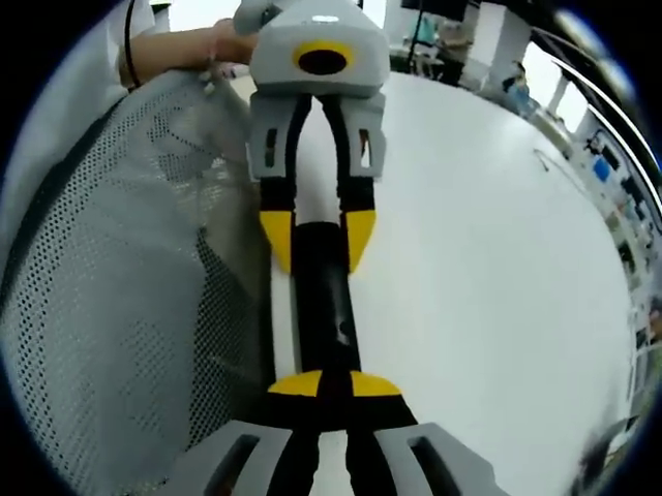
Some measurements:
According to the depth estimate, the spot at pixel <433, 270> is 176 millimetres from the camera.
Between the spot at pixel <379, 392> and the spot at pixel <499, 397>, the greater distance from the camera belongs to the spot at pixel <499, 397>.
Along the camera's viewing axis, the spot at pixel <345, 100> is 109 millimetres out.
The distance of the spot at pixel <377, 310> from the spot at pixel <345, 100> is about 149 millimetres.
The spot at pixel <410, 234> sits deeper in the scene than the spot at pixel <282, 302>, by 32 millimetres.
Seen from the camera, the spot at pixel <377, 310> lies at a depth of 160 millimetres.
